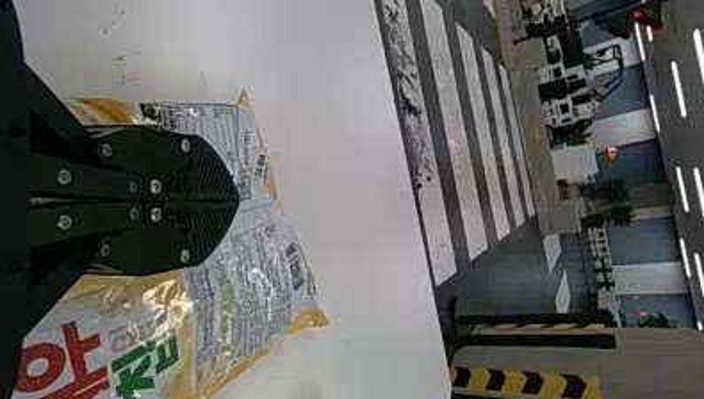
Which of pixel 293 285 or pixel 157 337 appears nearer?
pixel 157 337

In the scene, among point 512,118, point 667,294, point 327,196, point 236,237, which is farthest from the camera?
point 667,294

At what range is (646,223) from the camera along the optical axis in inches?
481.27

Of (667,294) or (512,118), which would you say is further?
(667,294)

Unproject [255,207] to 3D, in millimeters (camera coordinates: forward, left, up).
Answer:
(252, 63, -5)

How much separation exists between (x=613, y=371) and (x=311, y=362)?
2.268 metres

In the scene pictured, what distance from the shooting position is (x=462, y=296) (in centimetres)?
276.3

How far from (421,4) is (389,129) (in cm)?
299.5

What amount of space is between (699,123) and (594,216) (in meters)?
6.153

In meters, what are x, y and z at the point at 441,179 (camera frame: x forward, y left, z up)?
(2.791, -0.642, 0.148)

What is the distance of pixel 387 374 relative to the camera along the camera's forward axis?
429 millimetres

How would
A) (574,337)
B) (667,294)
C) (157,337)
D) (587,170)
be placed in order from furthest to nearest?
(667,294) > (587,170) > (574,337) > (157,337)

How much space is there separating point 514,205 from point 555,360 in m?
2.729

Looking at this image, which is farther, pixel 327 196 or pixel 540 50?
pixel 540 50

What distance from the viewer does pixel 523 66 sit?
601.8 centimetres

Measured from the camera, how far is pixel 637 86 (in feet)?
39.346

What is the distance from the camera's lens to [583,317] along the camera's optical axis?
7.313 ft

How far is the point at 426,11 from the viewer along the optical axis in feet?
10.416

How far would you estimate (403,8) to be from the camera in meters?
2.750

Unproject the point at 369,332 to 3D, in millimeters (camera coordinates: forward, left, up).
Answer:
(415, -19, -142)

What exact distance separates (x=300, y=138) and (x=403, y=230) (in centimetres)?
21.0

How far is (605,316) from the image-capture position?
219.5cm

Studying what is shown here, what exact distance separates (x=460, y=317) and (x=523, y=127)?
14.759 ft
